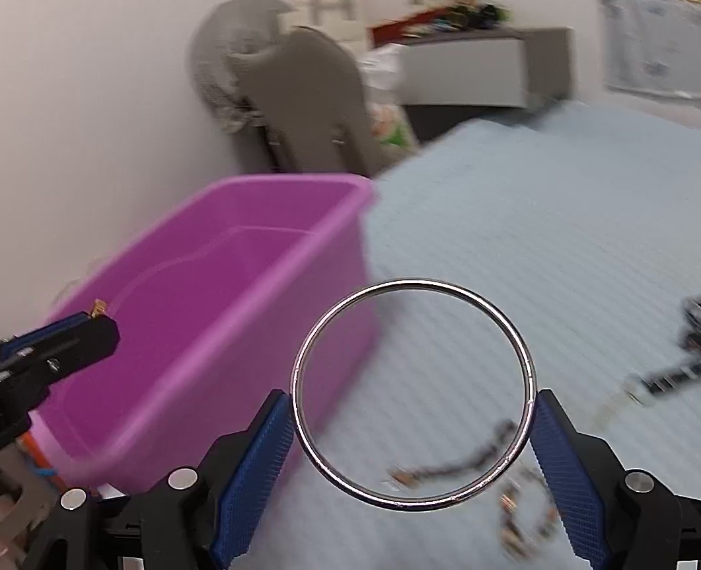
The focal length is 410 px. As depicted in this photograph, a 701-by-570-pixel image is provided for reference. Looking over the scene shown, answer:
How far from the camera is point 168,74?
1.164 metres

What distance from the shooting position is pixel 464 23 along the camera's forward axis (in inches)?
37.32

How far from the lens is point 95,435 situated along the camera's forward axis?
0.367 metres

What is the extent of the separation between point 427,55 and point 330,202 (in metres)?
0.800

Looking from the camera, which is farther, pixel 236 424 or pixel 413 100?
pixel 413 100

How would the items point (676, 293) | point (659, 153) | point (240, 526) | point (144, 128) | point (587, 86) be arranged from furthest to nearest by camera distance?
point (144, 128)
point (587, 86)
point (659, 153)
point (676, 293)
point (240, 526)

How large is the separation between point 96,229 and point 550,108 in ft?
4.822

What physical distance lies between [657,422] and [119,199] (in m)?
1.437

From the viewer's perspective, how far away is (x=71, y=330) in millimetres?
142

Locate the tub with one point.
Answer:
[250, 276]

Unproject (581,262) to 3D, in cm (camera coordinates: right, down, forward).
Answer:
(30.2, -3.3, 47.6)

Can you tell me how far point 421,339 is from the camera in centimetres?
44.6

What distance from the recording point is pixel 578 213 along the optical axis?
0.565 m

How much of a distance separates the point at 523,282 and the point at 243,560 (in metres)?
0.440

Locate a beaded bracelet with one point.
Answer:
(455, 464)

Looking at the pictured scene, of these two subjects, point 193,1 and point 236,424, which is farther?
point 193,1

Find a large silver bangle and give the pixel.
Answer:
(310, 346)

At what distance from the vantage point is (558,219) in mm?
567

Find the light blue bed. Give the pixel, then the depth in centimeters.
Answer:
(640,223), 50.7 centimeters

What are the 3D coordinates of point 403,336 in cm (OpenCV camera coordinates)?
(6.0, 5.8, 45.8)

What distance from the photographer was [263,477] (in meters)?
0.093
